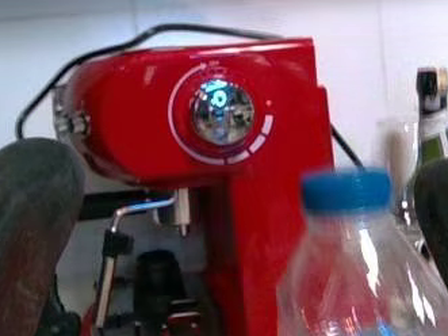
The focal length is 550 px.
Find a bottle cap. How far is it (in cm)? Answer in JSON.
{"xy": [348, 190], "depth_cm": 17.7}
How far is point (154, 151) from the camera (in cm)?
39.6
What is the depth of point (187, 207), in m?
0.48
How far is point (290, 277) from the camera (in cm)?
19.2
